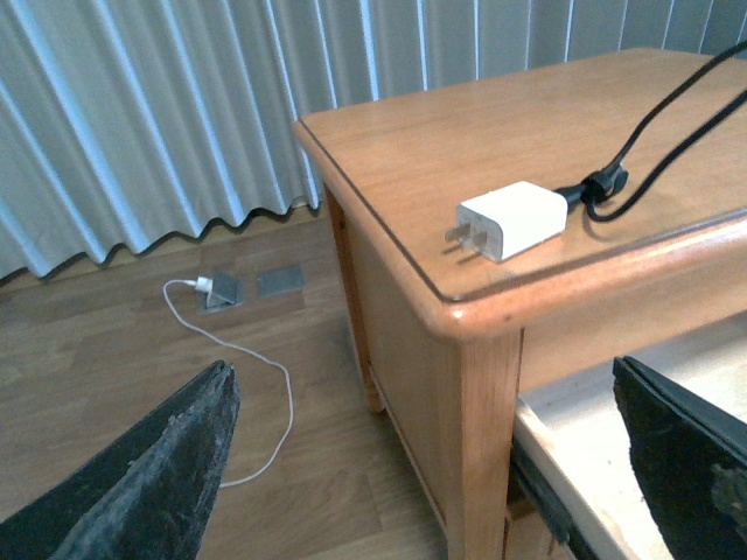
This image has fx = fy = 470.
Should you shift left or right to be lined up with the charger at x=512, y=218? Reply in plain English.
From the hand's current position, the charger at x=512, y=218 is to the right.
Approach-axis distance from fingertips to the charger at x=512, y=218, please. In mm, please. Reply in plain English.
Looking down the gripper's axis, the fingertips are behind the charger at x=512, y=218 by 142 millimeters.
